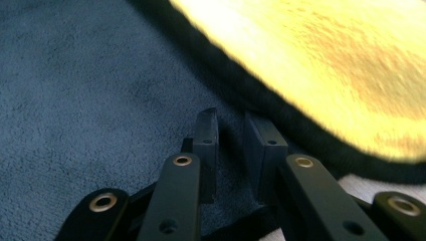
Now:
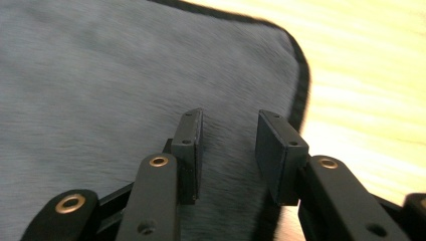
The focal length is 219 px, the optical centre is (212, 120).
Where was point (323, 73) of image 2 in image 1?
out of view
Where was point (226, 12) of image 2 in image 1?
out of view
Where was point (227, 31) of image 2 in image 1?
out of view
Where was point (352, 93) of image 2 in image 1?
out of view
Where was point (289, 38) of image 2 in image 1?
out of view
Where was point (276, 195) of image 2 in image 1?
on the gripper
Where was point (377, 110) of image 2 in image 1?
out of view
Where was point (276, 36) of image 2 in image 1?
out of view
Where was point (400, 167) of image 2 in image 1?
out of view
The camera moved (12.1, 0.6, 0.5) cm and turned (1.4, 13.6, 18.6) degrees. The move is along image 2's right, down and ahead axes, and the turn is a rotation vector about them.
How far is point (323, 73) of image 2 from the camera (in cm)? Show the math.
Same point in image 1: out of view, so can't triangulate
Depth by eye ≈ 14.7 cm
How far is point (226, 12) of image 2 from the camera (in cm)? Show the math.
Same point in image 1: out of view, so can't triangulate
Depth by eye ≈ 17.3 cm
